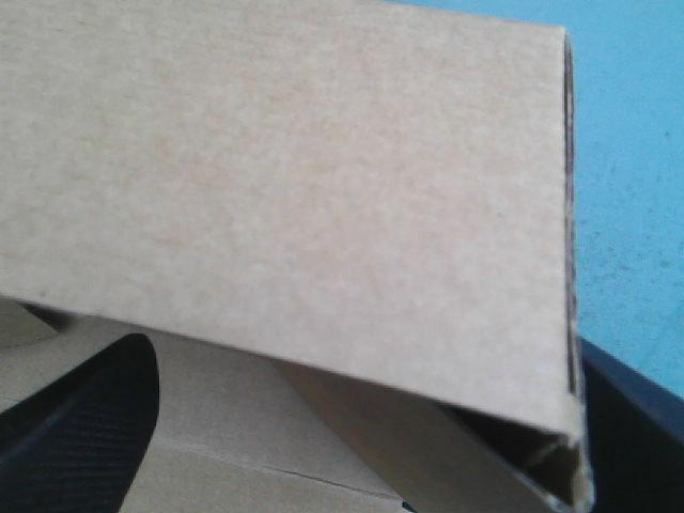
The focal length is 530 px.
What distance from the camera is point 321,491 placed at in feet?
0.914

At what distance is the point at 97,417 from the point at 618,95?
0.968 ft

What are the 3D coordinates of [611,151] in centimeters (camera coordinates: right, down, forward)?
(14.6, -4.3, 28.7)

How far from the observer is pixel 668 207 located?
28.1 centimetres

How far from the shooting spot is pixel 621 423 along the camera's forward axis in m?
0.091

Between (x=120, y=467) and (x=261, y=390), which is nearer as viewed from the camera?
(x=120, y=467)

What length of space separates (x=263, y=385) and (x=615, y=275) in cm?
19.6

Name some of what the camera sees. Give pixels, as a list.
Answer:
- box [288, 183]

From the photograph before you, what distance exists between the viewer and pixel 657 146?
285 mm

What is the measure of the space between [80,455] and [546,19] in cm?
30.5

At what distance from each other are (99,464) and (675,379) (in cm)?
27.9

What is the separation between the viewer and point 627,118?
28.8 centimetres

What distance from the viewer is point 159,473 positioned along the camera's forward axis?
0.940 feet

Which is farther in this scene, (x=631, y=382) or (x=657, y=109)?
(x=657, y=109)

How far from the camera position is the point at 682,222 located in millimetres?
280

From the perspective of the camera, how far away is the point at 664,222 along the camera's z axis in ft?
0.921

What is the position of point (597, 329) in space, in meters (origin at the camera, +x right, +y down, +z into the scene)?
(0.134, 0.051, 0.278)

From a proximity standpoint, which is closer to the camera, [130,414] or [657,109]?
[130,414]
